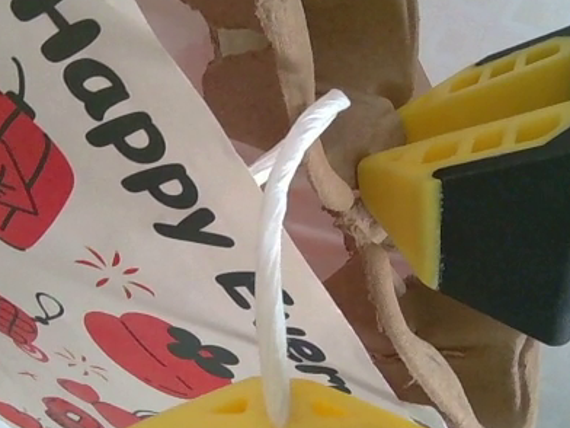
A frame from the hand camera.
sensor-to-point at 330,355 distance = 153 millimetres
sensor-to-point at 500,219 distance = 132 millimetres
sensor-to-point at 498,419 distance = 197 millimetres
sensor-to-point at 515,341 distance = 201 millimetres
